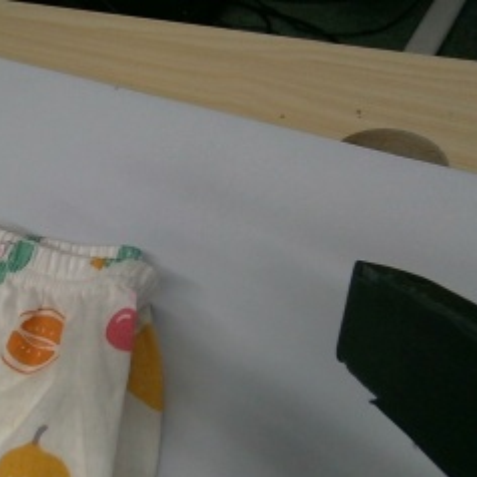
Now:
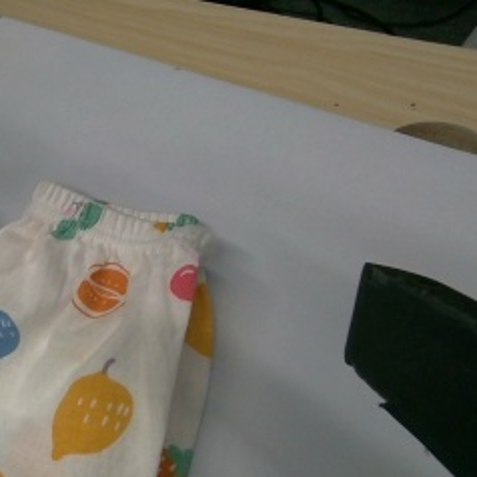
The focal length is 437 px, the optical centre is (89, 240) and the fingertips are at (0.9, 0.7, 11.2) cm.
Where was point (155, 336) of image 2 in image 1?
[91, 395]
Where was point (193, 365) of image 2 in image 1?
[142, 421]
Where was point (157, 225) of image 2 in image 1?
[94, 261]
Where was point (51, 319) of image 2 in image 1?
out of view
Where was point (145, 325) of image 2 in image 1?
[80, 383]
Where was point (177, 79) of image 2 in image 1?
[117, 98]
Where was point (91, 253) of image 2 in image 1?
[22, 298]
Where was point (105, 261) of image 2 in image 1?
[37, 307]
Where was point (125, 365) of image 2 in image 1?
[59, 432]
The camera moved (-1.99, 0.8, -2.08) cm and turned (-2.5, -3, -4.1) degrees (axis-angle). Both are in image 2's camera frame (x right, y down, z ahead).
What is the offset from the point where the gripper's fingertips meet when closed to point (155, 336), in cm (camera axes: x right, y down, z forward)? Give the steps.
Same point in image 1: (91, 395)
Lens distortion: small
Without the rotation = (91, 395) rotated by (2.5, 3, 4.1) degrees = (103, 375)
Shift in x = 103 - 155 = -52 px
Pixels from centre = 103 - 89 = 14 px
Depth = (focal length · move right - pixels from centre · move ahead) / shift = (437 · (-1.99) - 14 · (-2.08)) / (-52) = (-869.63 - (-29.12)) / (-52) = -840.51 / (-52) = 16.2 cm
Right of the camera = (x - centre x) · depth / focal length = (155 - 89) · 16.2 / 437 = 2.4 cm
Down from the camera = (y - centre y) · depth / focal length = (336 - 240) · 16.2 / 437 = 3.6 cm
From the fingertips = (right, down, depth) - fingertips = (2.4, 3.6, 16.2) - (0.9, 0.7, 11.2) = (1.5, 2.9, 5.0) cm
Between the fingers? no
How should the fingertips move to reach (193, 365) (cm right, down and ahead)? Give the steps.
Same point in image 1: (142, 421)
Lens distortion: small
Without the rotation = (142, 421) rotated by (2.5, 3, 4.1) degrees = (152, 404)
Shift in x = 152 - 193 = -41 px
Pixels from centre = 152 - 89 = 63 px
Depth = (focal length · move right - pixels from centre · move ahead) / shift = (437 · (-1.99) - 63 · (-2.08)) / (-41) = (-869.63 - (-131.04)) / (-41) = -738.59 / (-41) = 18.0 cm
Right of the camera = (x - centre x) · depth / focal length = (193 - 89) · 18.0 / 437 = 4.3 cm
Down from the camera = (y - centre y) · depth / focal length = (365 - 240) · 18.0 / 437 = 5.1 cm
From the fingertips = (right, down, depth) - fingertips = (4.3, 5.1, 18.0) - (0.9, 0.7, 11.2) = (3.4, 4.4, 6.8) cm
Between the fingers? no
